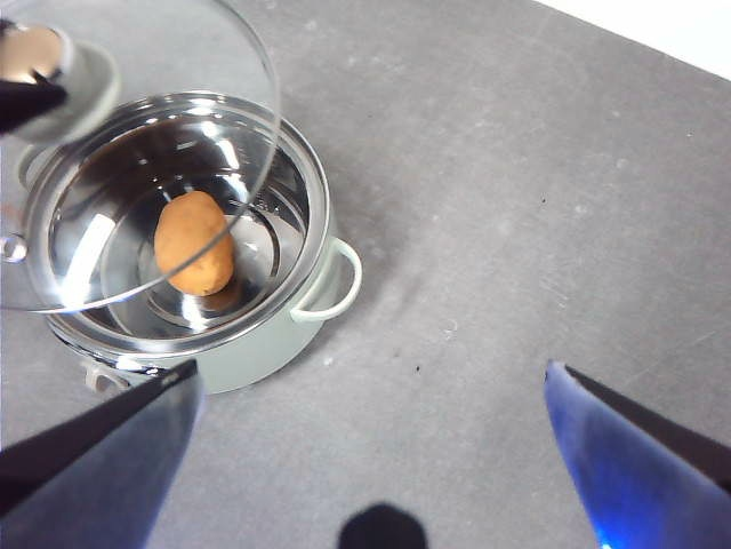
Assess if the spot at pixel x=468, y=321 is at a larger distance from the camera than the potato at x=194, y=243.
Answer:
yes
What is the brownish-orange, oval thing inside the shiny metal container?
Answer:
It looks like a potato.
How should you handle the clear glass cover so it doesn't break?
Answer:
Grip its knob and lower gently.
Estimate the camera's range to the spot at pixel x=620, y=207. Round it.
Answer:
0.57 m
is the spot at pixel x=319, y=204 further away than 0.2 m from cam
Answer:
yes
Say whether the spot at pixel x=320, y=503 sits closer to the lens than the spot at pixel x=439, y=41 does.
Answer:
yes
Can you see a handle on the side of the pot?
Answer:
Yes, a pale one.
